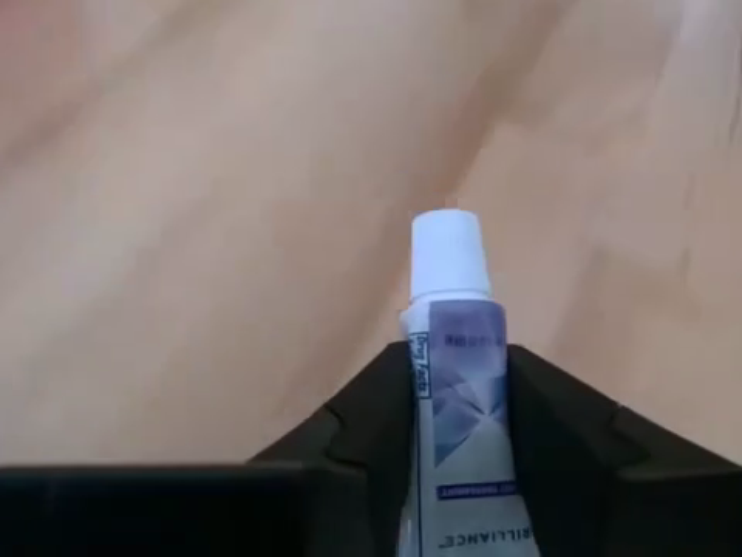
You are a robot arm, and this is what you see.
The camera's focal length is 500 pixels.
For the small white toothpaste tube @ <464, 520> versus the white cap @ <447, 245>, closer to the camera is the small white toothpaste tube.
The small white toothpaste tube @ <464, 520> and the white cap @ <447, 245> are 2 in apart.
